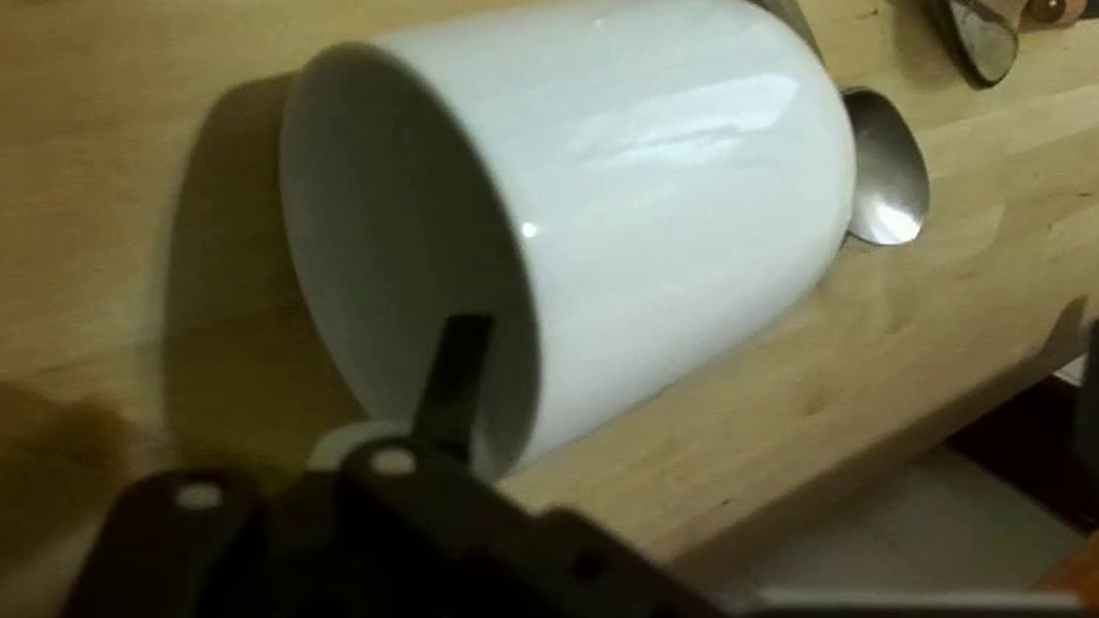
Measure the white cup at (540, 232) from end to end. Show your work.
Real size ≈ 11.3 cm
Edge pixels: (303, 286), (852, 162)
Apparent size = sqrt((852 - 303)^2 + (286 - 162)^2) = 563 px
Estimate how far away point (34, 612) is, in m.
0.22
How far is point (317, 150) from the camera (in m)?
0.20
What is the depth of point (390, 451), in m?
0.12
